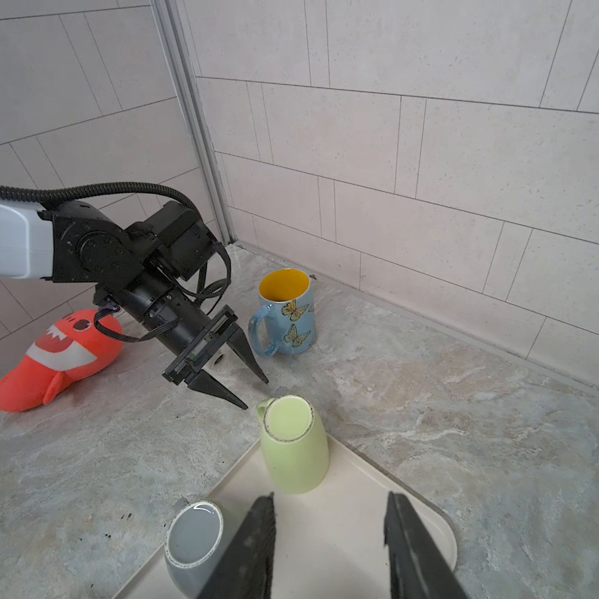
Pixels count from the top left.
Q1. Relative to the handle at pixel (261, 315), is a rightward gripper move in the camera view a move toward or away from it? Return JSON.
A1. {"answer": "away from"}

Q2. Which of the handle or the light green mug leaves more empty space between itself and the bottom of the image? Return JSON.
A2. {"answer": "the handle"}

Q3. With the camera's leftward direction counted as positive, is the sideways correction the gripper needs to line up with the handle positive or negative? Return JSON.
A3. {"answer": "positive"}

